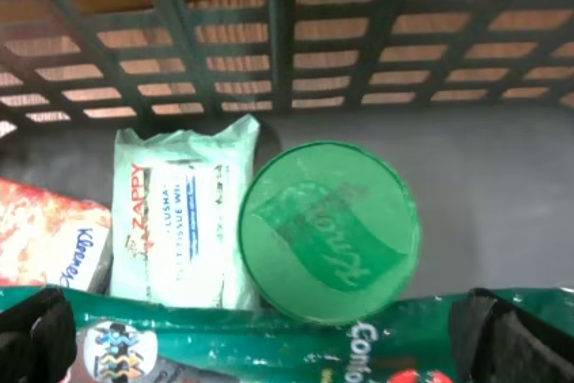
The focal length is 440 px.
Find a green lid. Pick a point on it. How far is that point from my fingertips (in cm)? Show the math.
Where the fingertips would meet: pixel (263, 313), depth ~ 9.5 cm
Green lid: pixel (329, 230), depth ~ 15.6 cm
Ahead = object depth - fingertip depth = 15.6 - 9.5 = 6.1 cm
Right of the fingertips ~ 2.2 cm
Down from the fingertips ~ -0.8 cm
Total distance = sqrt(ahead**2 + right**2 + down**2) = sqrt(6.1**2 + 2.2**2 + (-0.8)**2) = 6.5 cm
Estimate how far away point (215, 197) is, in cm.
21.6
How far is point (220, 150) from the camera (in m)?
0.225
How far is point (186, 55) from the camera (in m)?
0.174
